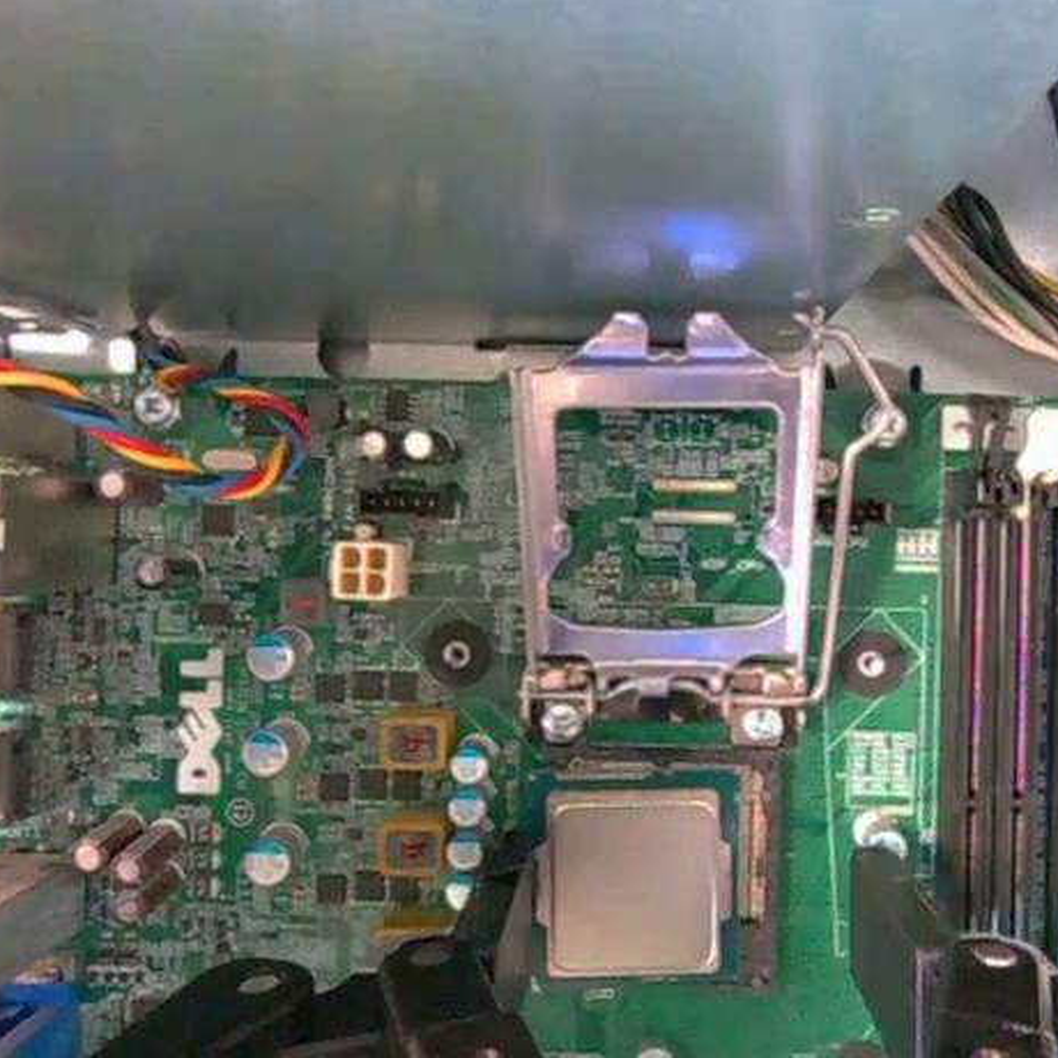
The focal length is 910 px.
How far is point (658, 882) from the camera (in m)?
0.160
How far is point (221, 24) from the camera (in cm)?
6.4
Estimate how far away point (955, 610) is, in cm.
16.5
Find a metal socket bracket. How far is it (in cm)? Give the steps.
Position in the image: (721, 373)
Opposite edges: (523, 517), (812, 505)
Size in the image = √((812 - 523)² + (517 - 505)²) = 289 px
Actual size ≈ 4.7 cm
Distance from the camera = focal length · actual size / size in the image = 910 · 4.7 / 289 = 14.8 cm
